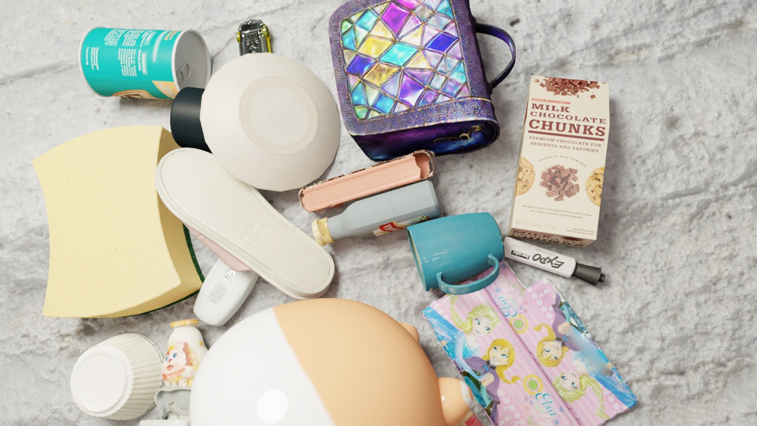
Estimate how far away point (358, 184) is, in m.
0.671
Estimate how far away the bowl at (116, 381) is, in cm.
71.5
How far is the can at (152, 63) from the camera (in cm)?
77.5
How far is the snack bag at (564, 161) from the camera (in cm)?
67.1
